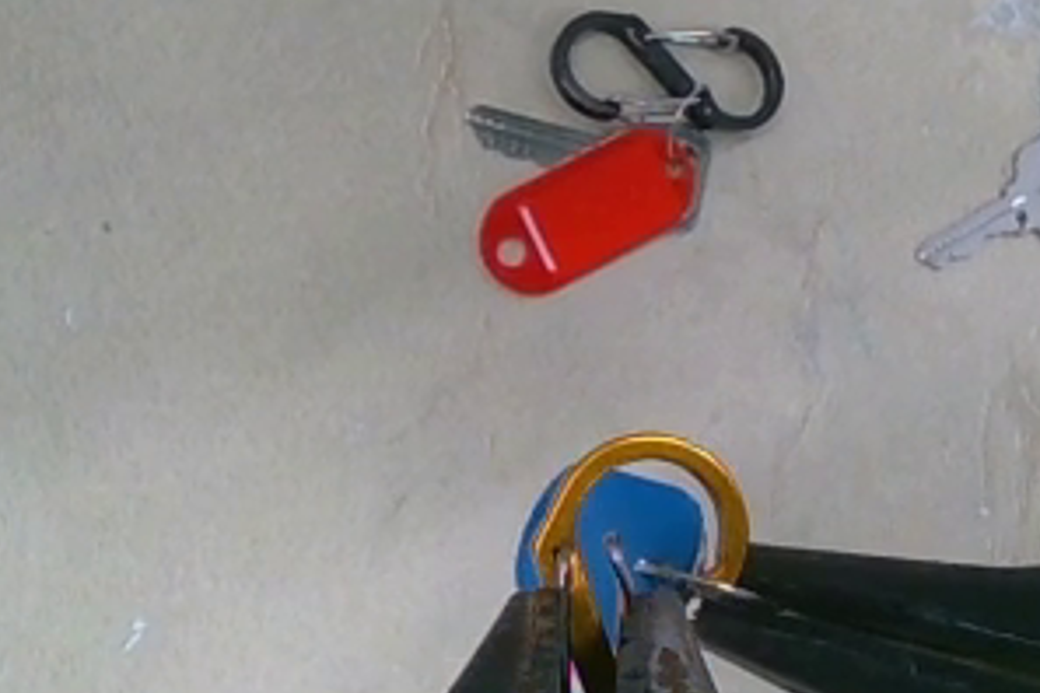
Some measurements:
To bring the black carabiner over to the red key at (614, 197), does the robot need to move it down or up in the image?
Down
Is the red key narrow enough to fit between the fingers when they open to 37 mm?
Yes
